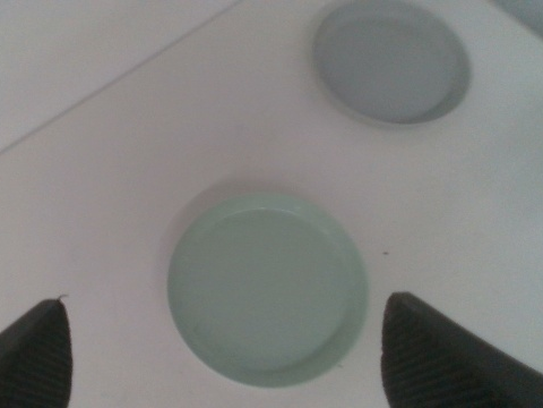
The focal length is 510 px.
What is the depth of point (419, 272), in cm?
50.5
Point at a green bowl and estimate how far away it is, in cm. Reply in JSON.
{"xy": [266, 287], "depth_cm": 48.6}
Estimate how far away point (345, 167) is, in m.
0.556
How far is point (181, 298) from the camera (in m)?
0.477
